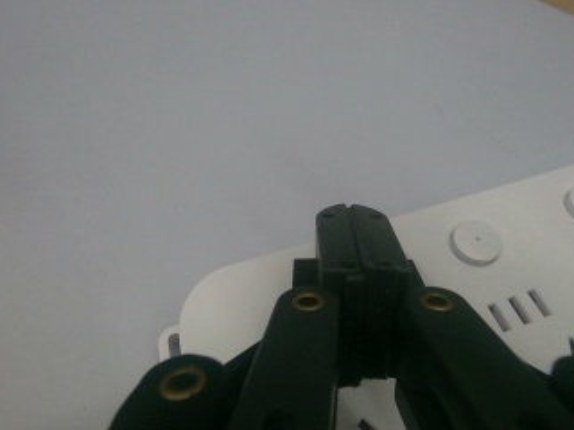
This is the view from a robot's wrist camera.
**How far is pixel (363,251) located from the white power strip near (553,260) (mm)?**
Roughly 72 millimetres in a straight line.

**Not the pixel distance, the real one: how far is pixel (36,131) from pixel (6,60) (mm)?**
They're about 71 millimetres apart.

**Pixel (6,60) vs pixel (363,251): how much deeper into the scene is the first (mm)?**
Something like 155 millimetres.

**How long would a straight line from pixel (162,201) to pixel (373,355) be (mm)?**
roughly 122 millimetres

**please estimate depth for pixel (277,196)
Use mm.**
It's about 167 millimetres away.

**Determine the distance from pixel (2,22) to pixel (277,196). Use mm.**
~226 millimetres

